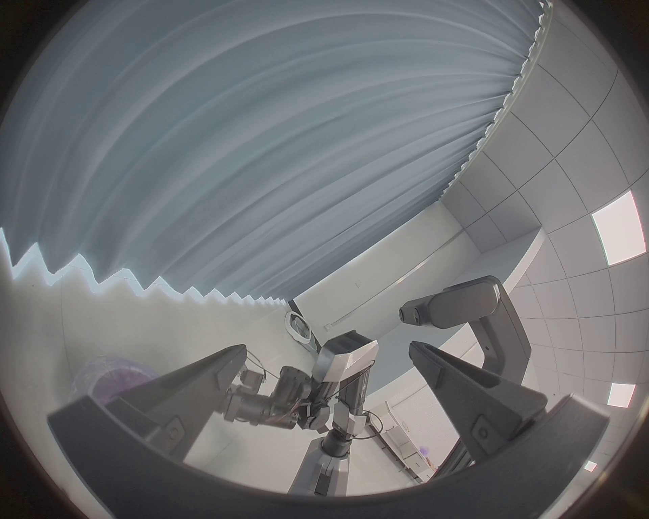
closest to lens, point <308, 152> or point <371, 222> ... point <308, 152>
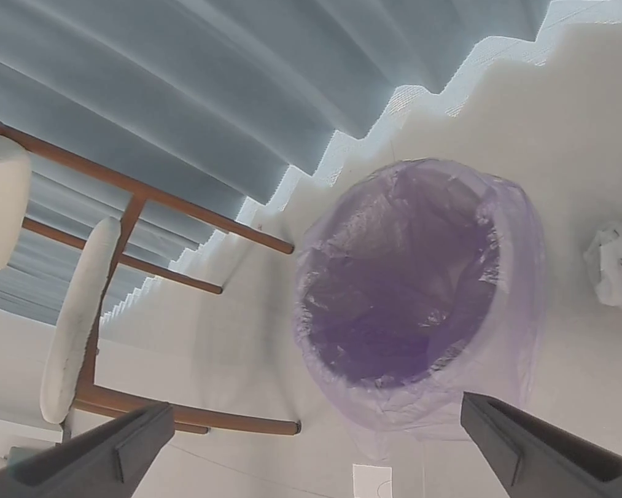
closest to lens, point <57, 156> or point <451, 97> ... point <57, 156>
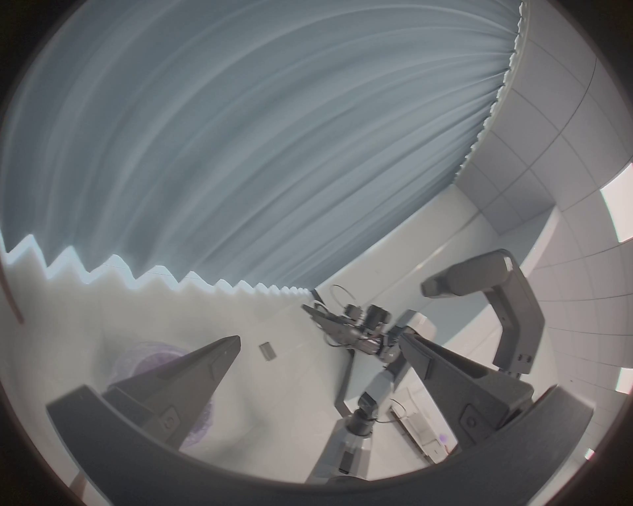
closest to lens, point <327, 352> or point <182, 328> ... point <182, 328>
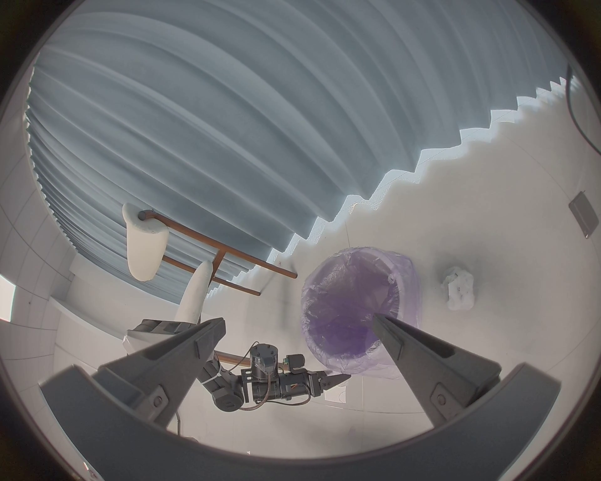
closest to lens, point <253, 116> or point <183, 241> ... point <253, 116>
